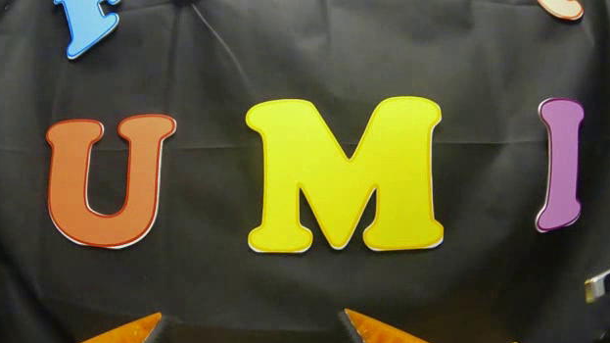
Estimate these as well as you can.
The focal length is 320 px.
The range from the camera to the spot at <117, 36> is 498 mm.
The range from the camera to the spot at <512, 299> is 508 mm.
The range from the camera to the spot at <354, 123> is 499 mm.
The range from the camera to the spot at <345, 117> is 499 mm.
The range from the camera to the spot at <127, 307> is 469 mm.
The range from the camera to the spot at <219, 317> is 483 mm.
